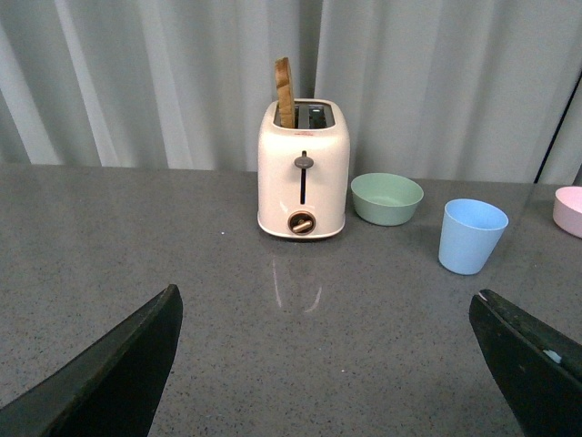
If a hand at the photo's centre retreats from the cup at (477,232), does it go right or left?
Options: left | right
left

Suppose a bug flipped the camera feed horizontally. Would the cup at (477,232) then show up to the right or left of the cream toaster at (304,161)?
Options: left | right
left

